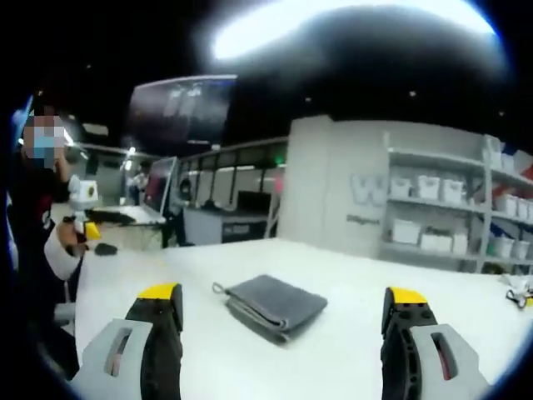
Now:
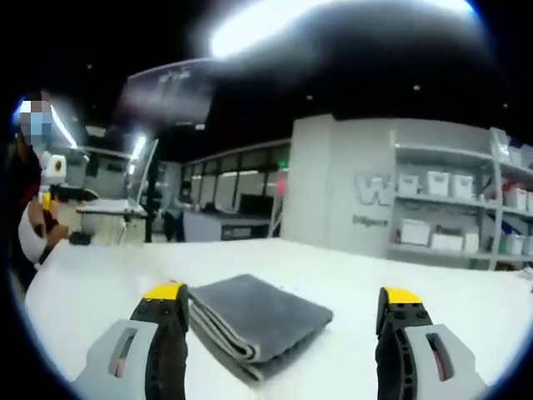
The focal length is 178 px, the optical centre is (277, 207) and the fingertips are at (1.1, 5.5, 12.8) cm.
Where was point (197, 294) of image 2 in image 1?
[237, 292]
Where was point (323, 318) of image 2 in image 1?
[320, 305]
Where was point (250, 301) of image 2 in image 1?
[273, 294]
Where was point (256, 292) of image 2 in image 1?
[275, 288]
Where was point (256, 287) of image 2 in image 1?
[274, 283]
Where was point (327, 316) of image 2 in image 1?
[323, 303]
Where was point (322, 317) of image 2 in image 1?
[319, 303]
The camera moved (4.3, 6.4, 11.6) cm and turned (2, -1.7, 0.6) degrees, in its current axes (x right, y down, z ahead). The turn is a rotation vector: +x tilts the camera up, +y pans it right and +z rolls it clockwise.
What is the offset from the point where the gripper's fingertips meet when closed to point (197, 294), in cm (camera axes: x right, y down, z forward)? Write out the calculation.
Match in image 1: (237, 292)
Lens distortion: too large to triangulate
Estimated depth ≈ 22.8 cm
Right of the camera ≈ -12.2 cm
Down from the camera ≈ 13.3 cm
From the fingertips = (right, down, depth) − fingertips = (-12.2, 13.3, 22.8) − (1.1, 5.5, 12.8) = (-13.3, 7.8, 10.0) cm
Between the fingers? no
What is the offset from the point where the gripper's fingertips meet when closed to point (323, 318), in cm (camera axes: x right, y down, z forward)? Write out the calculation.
Match in image 1: (320, 305)
Lens distortion: too large to triangulate
Estimated depth ≈ 20.7 cm
Right of the camera ≈ 6.4 cm
Down from the camera ≈ 15.5 cm
From the fingertips = (right, down, depth) − fingertips = (6.4, 15.5, 20.7) − (1.1, 5.5, 12.8) = (5.3, 10.0, 7.9) cm
Between the fingers? no
